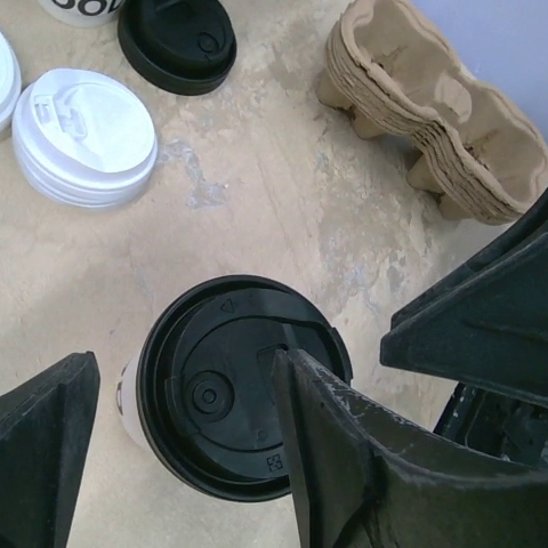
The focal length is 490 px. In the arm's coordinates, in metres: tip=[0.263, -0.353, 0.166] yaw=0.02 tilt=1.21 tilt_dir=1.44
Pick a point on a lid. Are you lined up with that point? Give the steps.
Lid: at (226, 395)
Where the gripper would land if it went straight down: (158, 376)
Offset right in the image ≈ 0.025 m
Offset up in the image ≈ -0.005 m
Image right, in the arm's axes = (cos(yaw), sin(yaw)) = (cos(0.02), sin(0.02)) = (1.000, 0.020)
Image up, in the arm's axes = (-sin(yaw), cos(yaw)) = (-0.020, 1.000)
Move = offset right · image right + offset up · image up = 0.025 · (1.000, 0.020) + (-0.005) · (-0.020, 1.000) = (0.025, -0.005) m
Goal = tip + move = (0.263, -0.353) + (0.025, -0.005) = (0.288, -0.358) m
Distance to move = √(0.025² + (-0.005)²) = 0.025 m
Lined up (within 0.02 m)? 0.025 ≥ 0.02, so no
